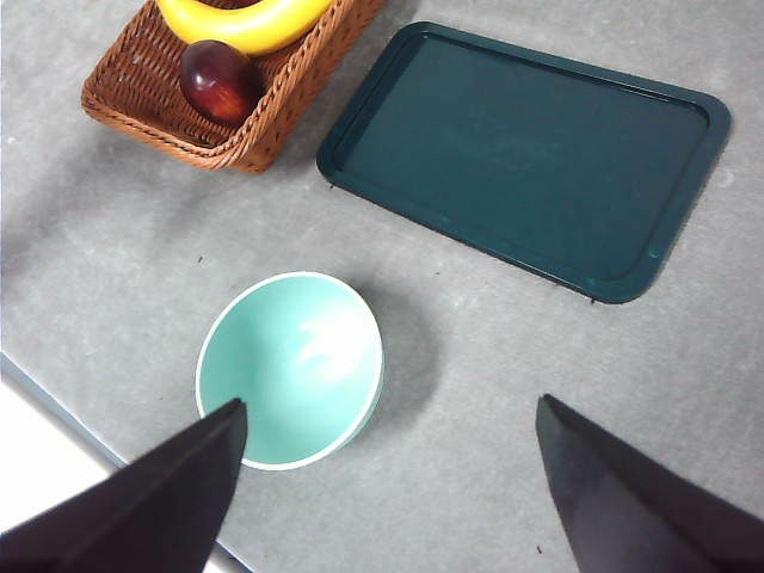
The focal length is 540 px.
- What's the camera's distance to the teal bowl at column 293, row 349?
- 38.0 cm.
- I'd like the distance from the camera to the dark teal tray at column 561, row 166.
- 37.7 cm.
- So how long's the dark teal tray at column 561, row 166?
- 26.6 cm.
